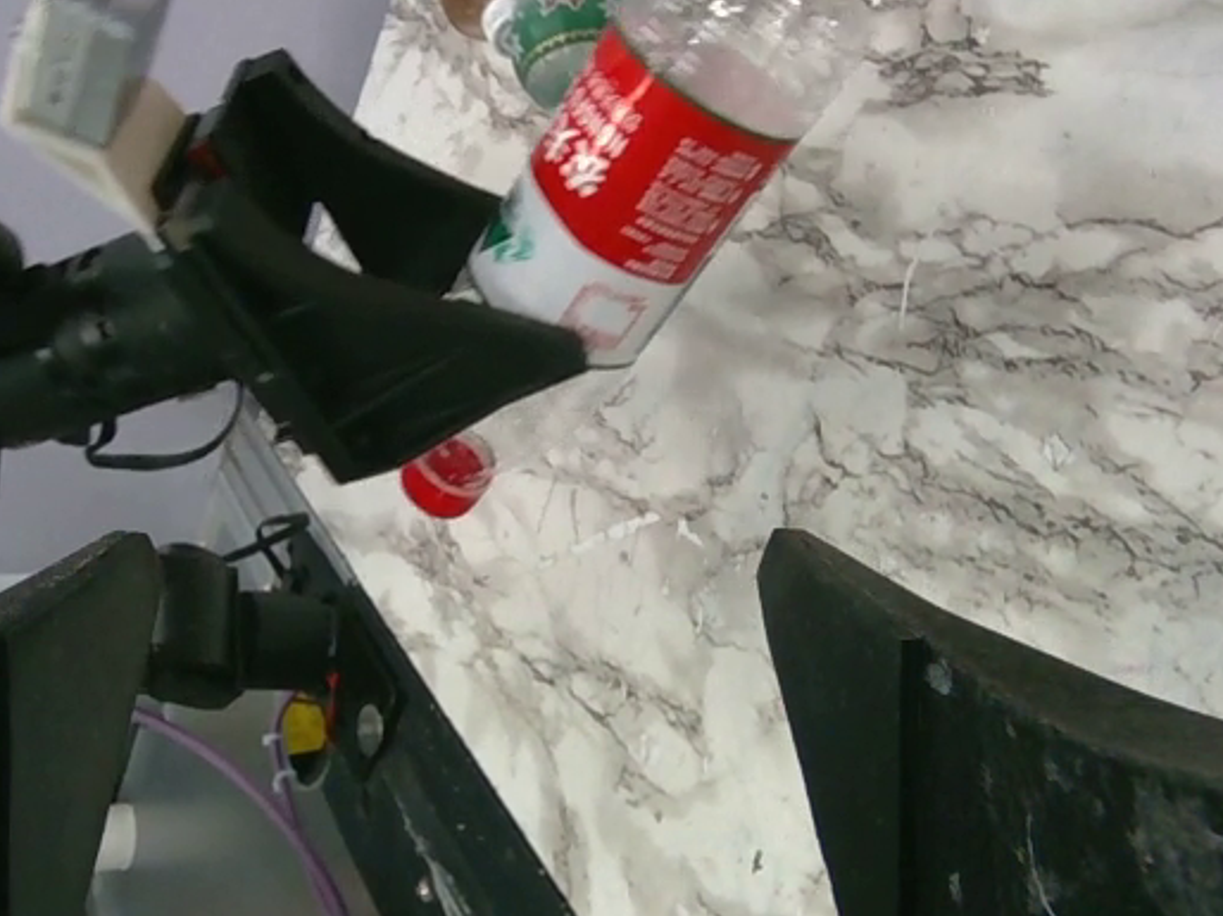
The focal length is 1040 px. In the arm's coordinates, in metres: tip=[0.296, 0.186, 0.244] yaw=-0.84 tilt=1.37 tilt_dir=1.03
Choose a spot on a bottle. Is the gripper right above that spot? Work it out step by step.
Bottle: pixel (734, 41)
Where the gripper would land: (1180, 643)
Gap right in the image ~ -0.016 m
Gap up in the image ~ 0.144 m
Image right, in the arm's axes = (cos(yaw), sin(yaw)) = (cos(-0.84), sin(-0.84)) = (0.667, -0.745)
Image up, in the arm's axes = (-sin(yaw), cos(yaw)) = (0.745, 0.667)
Move = gap right * image right + gap up * image up = -0.016 * (0.667, -0.745) + 0.144 * (0.745, 0.667) = (0.097, 0.108) m
Goal = tip + move = (0.296, 0.186) + (0.097, 0.108) = (0.393, 0.294) m
Distance to move = sqrt(0.097**2 + 0.108**2) = 0.145 m
Lined up (within 0.02 m)? 0.145 >= 0.02, so no
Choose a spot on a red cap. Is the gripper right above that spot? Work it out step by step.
Red cap: pixel (460, 472)
Where the gripper would land: (1180, 643)
Gap right in the image ~ -0.194 m
Gap up in the image ~ 0.080 m
Image right, in the arm's axes = (cos(yaw), sin(yaw)) = (cos(-0.84), sin(-0.84)) = (0.667, -0.745)
Image up, in the arm's axes = (-sin(yaw), cos(yaw)) = (0.745, 0.667)
Move = gap right * image right + gap up * image up = -0.194 * (0.667, -0.745) + 0.080 * (0.745, 0.667) = (-0.070, 0.198) m
Goal = tip + move = (0.296, 0.186) + (-0.070, 0.198) = (0.226, 0.384) m
Distance to move = sqrt((-0.070)**2 + 0.198**2) = 0.210 m
Lined up (within 0.02 m)? 0.210 >= 0.02, so no
